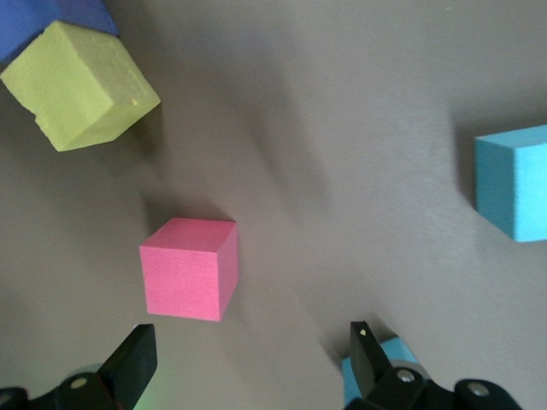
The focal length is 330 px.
Query: Measuring each object's horizontal distance from the right edge of the image, which is farther, the red block seen at (188, 269) or the light blue block seen at (514, 179)?
Result: the red block
Query: In an unmirrored copy of the camera image, which side of the red block seen at (188, 269) would the light blue block seen at (514, 179) appear on: right or left?
Result: right
